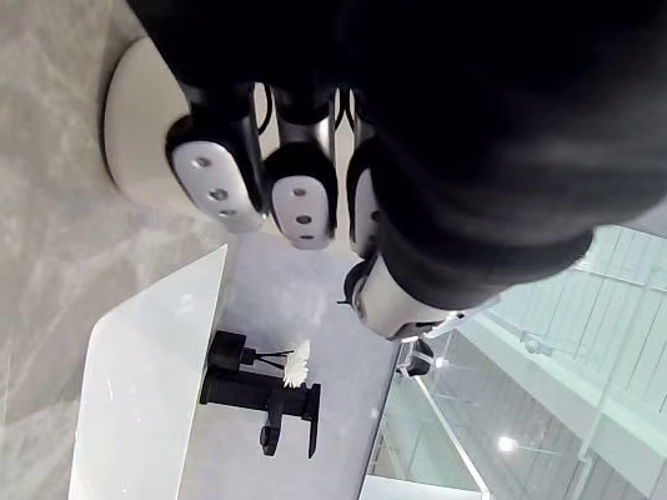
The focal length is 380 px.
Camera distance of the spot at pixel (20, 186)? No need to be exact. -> It's about 4 inches away.
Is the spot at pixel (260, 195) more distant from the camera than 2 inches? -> yep
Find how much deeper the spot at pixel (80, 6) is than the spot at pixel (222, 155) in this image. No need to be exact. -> 1 inch farther.
